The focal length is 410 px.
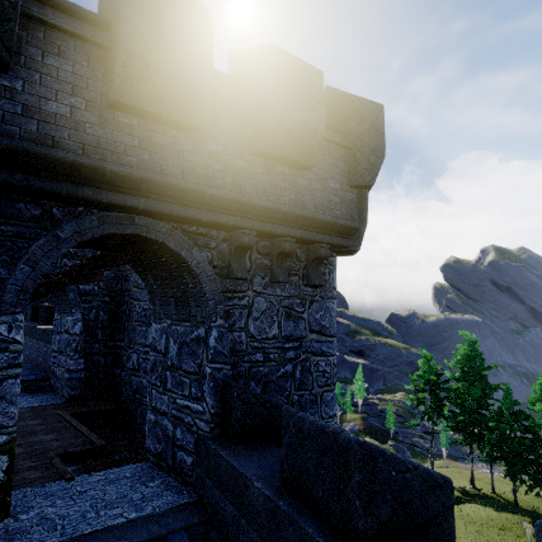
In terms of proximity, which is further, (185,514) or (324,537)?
(185,514)

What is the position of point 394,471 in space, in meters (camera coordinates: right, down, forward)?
(1.12, 1.85, 3.90)

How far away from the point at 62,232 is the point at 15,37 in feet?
7.55

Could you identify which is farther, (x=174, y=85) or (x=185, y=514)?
(x=185, y=514)

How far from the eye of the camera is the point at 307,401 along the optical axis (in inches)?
326

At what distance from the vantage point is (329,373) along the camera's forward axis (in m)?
8.76

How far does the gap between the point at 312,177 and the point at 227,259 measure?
8.06 ft

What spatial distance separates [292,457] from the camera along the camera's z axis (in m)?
4.62

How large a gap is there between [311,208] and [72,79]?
464 cm

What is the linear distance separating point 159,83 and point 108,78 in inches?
27.5

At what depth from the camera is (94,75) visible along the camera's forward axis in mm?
5200

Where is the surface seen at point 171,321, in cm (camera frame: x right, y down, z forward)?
(-192, 96, 764)

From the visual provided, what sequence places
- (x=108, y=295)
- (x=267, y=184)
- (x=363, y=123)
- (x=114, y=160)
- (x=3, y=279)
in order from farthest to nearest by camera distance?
(x=108, y=295), (x=363, y=123), (x=267, y=184), (x=114, y=160), (x=3, y=279)

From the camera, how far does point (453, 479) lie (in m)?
44.4

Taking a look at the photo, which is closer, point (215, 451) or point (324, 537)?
point (324, 537)

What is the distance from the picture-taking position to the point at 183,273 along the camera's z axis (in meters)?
6.85

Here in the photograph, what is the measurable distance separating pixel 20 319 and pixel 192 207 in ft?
9.47

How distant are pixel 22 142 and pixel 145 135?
1.66 metres

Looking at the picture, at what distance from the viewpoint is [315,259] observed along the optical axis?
840 centimetres

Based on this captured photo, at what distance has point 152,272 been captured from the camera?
24.8 ft

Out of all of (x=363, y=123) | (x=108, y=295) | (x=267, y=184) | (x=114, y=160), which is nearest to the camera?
(x=114, y=160)

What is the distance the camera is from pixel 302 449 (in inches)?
175

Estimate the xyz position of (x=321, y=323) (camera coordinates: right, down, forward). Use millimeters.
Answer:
(1032, 1083, 8707)
